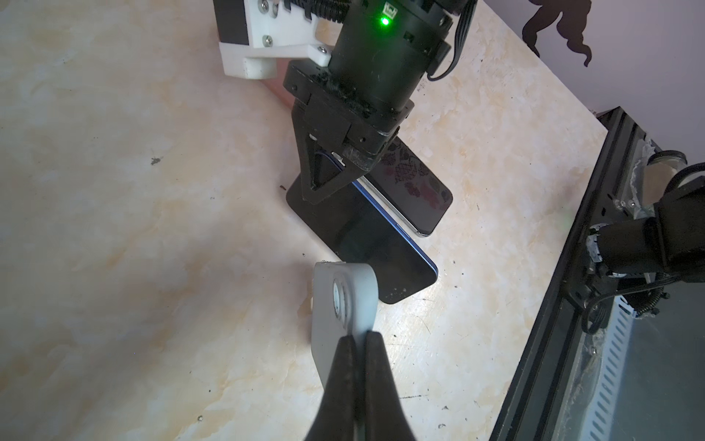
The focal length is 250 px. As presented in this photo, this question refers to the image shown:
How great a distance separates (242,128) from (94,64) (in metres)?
0.141

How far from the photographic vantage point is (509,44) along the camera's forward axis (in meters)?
0.445

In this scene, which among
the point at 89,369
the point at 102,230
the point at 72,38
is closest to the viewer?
the point at 89,369

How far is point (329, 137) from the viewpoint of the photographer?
0.143m

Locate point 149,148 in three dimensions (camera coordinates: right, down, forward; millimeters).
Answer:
(-190, -54, 228)

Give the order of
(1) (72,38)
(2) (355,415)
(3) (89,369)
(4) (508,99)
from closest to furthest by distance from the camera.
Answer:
(2) (355,415), (3) (89,369), (1) (72,38), (4) (508,99)

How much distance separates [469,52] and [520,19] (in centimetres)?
21.8

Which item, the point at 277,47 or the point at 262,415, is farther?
the point at 262,415

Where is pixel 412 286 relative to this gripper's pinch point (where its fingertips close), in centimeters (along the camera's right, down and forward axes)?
(5.2, 1.3, 12.8)

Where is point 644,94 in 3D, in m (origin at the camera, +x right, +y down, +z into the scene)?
(0.537, -0.202, 0.456)

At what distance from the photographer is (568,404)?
0.917 ft

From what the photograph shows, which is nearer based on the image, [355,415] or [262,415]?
[355,415]

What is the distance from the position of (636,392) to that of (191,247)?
543 mm

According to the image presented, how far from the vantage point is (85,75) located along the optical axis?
0.229 meters

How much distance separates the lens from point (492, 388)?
26.3 cm

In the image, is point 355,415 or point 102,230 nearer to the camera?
point 355,415

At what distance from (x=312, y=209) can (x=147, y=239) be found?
5.54 inches

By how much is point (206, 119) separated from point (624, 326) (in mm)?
574

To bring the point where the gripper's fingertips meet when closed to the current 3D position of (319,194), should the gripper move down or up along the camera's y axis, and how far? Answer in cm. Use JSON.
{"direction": "up", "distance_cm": 6.4}

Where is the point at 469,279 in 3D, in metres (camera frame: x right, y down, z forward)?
(0.134, 0.076, 0.291)

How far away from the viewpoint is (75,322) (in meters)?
0.183

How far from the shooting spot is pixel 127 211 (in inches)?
8.28

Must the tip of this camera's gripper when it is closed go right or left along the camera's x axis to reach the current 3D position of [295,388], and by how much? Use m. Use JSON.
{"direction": "left", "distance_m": 0.052}

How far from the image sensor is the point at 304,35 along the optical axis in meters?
0.164

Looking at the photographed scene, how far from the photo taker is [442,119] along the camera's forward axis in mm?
347

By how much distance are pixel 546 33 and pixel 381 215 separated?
57.0 cm

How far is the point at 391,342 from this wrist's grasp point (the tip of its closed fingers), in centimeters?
17.1
